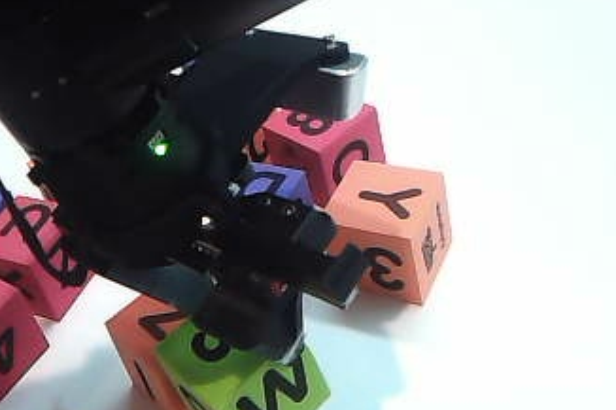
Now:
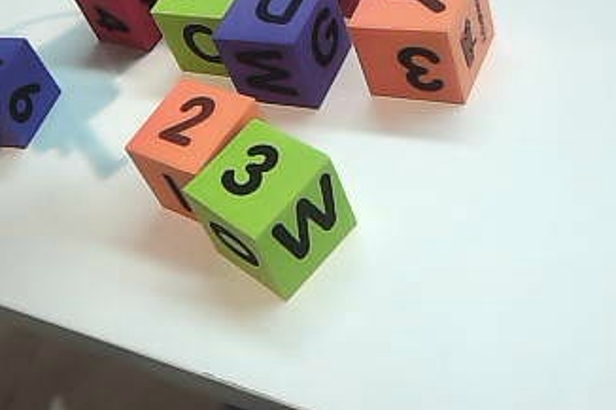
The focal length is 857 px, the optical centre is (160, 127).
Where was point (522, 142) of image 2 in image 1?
[474, 351]
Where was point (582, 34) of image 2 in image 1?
[533, 252]
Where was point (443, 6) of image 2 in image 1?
[407, 213]
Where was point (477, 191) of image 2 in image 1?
[430, 396]
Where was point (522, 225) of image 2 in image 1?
out of view
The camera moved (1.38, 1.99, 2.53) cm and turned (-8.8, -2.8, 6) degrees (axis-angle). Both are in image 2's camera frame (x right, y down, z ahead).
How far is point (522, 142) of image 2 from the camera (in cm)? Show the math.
Match in image 1: (474, 351)
Lens distortion: small
Without the rotation = (474, 351) rotated by (8.8, 2.8, -6) degrees = (529, 182)
Disparity in y = 182 − 142 = 40 px
Pixels from centre = 182 − 127 = 55 px
Depth = (focal length × move down − pixels from centre × move ahead) ÷ disparity = (857 × 1.99 − 55 × 2.53) ÷ 40 = (1705.43 − 139.15) ÷ 40 = 1566.28 ÷ 40 = 39.2 cm
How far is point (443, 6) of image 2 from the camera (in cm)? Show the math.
Match in image 1: (407, 213)
Lens distortion: small
Without the rotation = (407, 213) rotated by (8.8, 2.8, -6) degrees = (454, 53)
Disparity in y = 53 − 6 = 47 px
Pixels from centre = 53 − 127 = -74 px
Depth = (focal length × move down − pixels from centre × move ahead) ÷ disparity = (857 × 1.99 − (-74) × 2.53) ÷ 47 = (1705.43 − (-187.22)) ÷ 47 = 1892.65 ÷ 47 = 40.3 cm
